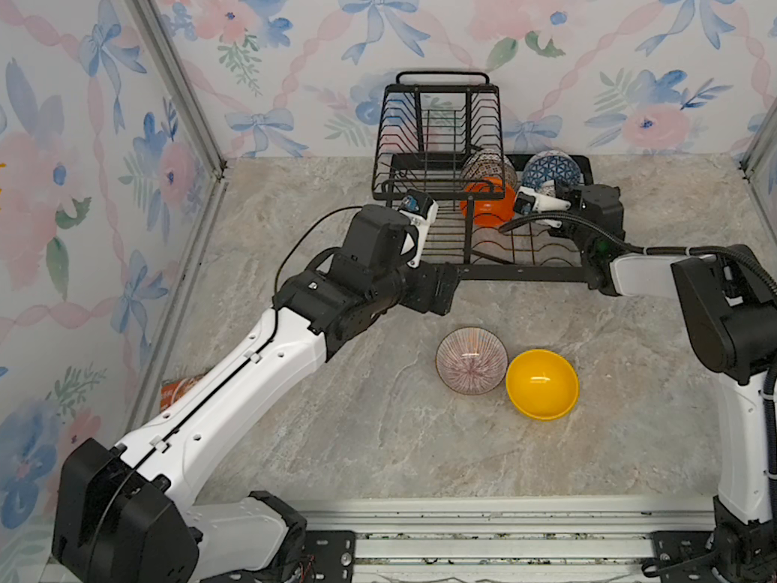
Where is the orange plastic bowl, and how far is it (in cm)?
(485, 187), 83.7 cm
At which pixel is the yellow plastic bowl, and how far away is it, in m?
(543, 383), 0.880 m
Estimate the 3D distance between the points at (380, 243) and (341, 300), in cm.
7.5
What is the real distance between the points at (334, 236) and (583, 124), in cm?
57.4
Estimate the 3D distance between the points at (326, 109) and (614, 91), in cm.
58.9
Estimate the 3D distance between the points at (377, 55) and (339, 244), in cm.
37.1
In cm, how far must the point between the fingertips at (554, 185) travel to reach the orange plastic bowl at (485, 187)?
26.6
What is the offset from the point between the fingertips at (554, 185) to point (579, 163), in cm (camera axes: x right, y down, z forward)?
5.9, -4.8, 5.3
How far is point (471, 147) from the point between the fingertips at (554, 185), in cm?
19.0
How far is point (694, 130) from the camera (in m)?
1.212
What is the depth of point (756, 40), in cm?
104.3
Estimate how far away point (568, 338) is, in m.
0.972
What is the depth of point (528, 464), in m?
0.839
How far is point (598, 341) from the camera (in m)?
0.964
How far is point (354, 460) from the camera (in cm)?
84.1
